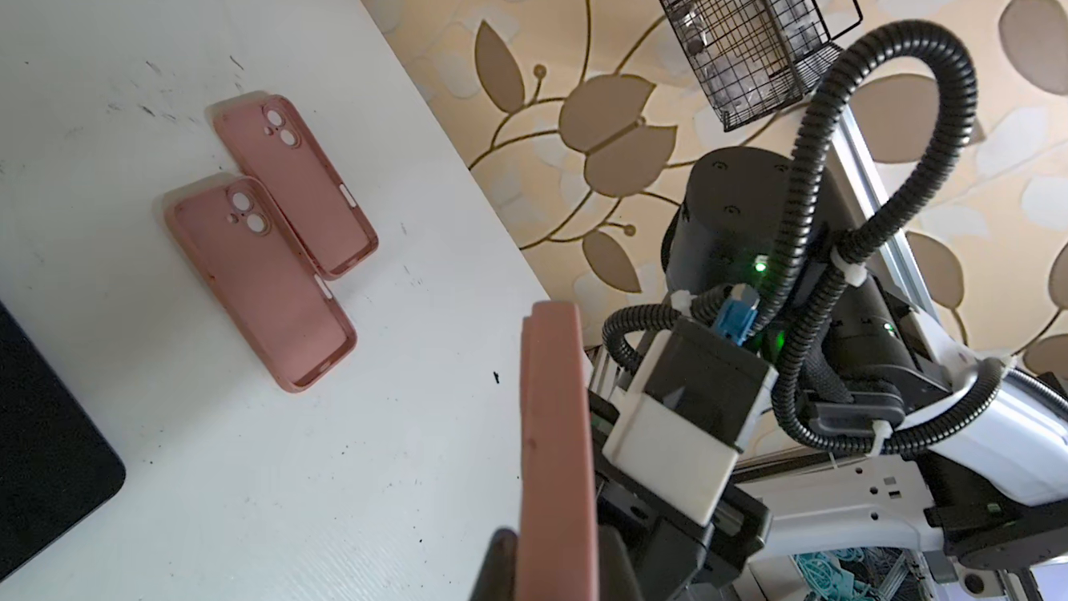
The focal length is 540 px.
Prompt: Would you mind estimating how wide the pink phone case at (250, 260) is? In centimeters, please.
Response: around 7.1 cm

Prompt: Checking: how far is the pink phone case at (250, 260) from my camera right now? In centimeters, please.
Response: around 39.4 cm

